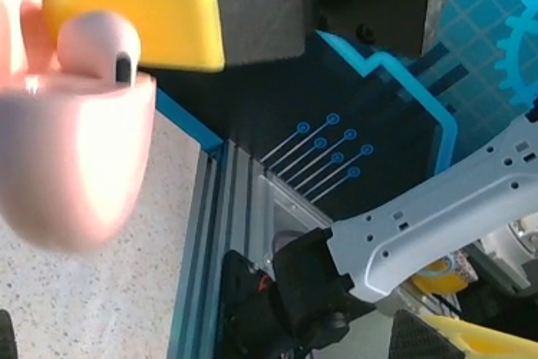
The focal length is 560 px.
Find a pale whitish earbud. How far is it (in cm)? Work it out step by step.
Position in the image: (98, 43)
Endpoints: (57, 35), (140, 54)
Size in the image = √((140 - 57)² + (54 - 35)²) = 85 px
True size ≈ 1.7 cm
Depth = focal length × true size / size in the image = 560 × 1.7 / 85 = 11.2 cm
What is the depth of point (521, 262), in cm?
132.5
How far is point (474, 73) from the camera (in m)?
0.717
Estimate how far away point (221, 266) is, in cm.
61.8
